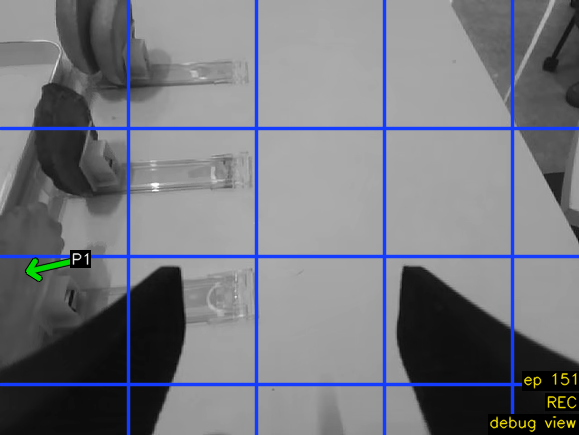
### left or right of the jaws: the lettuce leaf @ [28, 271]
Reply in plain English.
Pretty sure it's left.

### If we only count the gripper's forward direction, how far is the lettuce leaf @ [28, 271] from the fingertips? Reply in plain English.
The lettuce leaf @ [28, 271]: 4.6 in.

